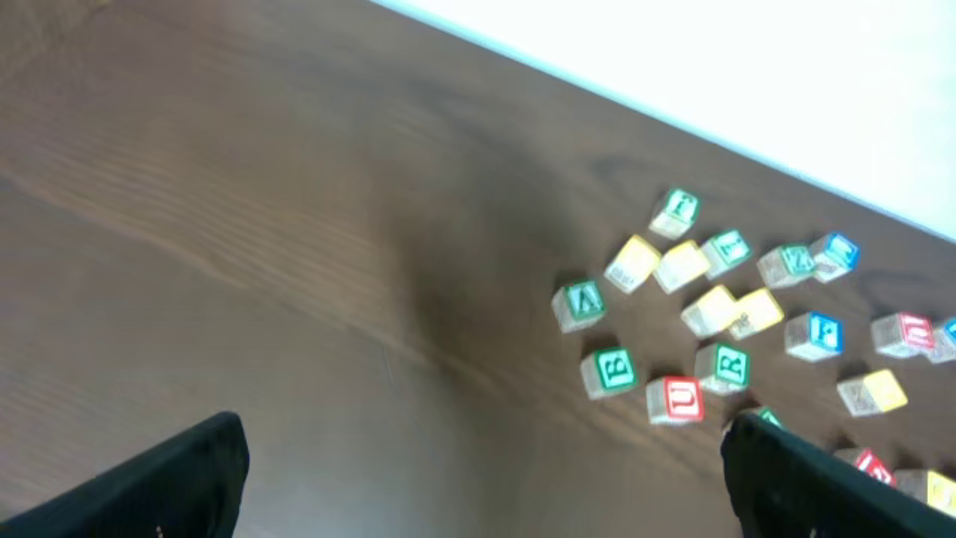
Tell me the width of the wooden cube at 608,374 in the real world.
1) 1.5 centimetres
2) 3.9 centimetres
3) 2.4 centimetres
2)
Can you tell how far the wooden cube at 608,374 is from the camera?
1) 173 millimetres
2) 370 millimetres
2)
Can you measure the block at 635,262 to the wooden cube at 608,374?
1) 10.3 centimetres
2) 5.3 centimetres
1)
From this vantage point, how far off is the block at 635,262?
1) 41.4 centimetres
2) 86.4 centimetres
1)
